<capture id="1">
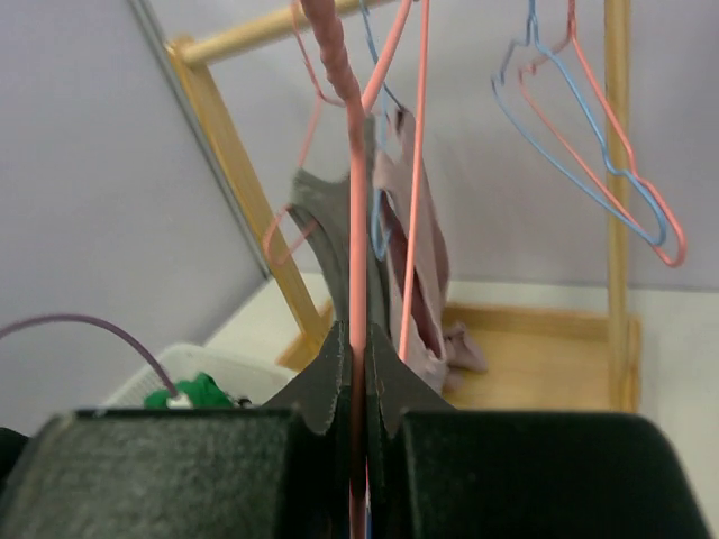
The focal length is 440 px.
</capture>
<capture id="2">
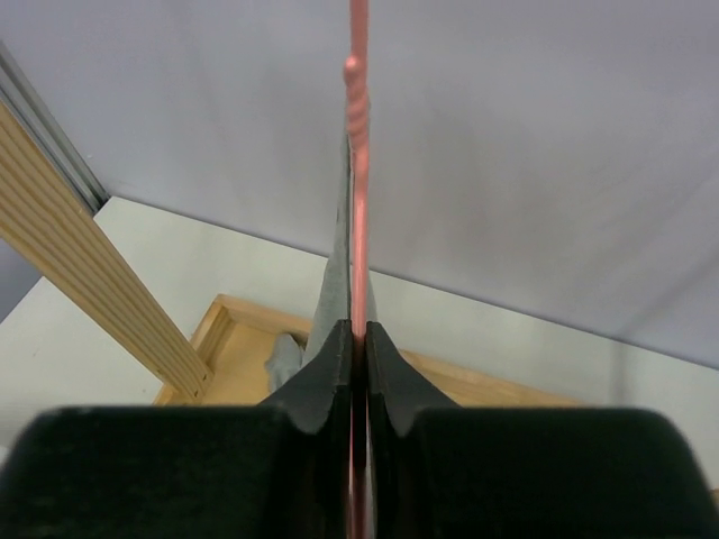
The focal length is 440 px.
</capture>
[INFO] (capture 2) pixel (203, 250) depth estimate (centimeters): 69.8
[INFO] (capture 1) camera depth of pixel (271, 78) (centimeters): 85.7
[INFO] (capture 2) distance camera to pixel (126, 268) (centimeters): 35.5
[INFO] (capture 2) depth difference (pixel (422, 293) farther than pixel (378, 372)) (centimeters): 56.8
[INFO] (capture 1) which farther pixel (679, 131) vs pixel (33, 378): pixel (33, 378)
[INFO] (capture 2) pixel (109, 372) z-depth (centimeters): 58.5
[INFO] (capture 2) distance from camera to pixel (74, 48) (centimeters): 50.4
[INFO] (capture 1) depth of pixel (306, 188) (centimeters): 47.4
